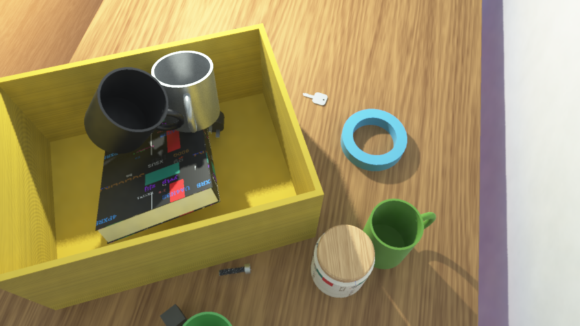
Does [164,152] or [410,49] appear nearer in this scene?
[164,152]

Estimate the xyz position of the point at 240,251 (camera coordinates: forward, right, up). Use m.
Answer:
(0.675, -0.074, -0.131)

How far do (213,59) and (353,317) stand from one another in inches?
17.85

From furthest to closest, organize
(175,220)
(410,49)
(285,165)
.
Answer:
(410,49) → (285,165) → (175,220)

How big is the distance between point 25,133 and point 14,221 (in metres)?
0.168

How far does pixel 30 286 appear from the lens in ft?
1.820

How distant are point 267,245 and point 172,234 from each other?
183 millimetres

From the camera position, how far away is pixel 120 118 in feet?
2.192

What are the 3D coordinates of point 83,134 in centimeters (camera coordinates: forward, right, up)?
(79.9, -36.3, 5.1)

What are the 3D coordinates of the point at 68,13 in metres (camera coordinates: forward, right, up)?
(1.125, -0.549, 0.370)

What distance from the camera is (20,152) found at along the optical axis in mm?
662

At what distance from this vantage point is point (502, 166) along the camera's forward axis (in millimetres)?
851

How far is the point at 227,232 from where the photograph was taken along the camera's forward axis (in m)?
0.591

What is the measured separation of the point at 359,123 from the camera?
805 millimetres

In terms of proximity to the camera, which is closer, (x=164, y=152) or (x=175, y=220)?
(x=164, y=152)

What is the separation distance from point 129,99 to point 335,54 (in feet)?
1.357

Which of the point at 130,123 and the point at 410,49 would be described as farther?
the point at 410,49

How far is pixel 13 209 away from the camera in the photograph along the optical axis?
1.965 feet

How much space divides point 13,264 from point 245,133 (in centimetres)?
40.1

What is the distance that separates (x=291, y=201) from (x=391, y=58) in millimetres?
459

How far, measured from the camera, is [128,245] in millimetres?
537

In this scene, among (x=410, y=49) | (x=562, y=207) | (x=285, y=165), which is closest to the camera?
(x=562, y=207)

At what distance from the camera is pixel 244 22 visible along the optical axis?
3.054 ft
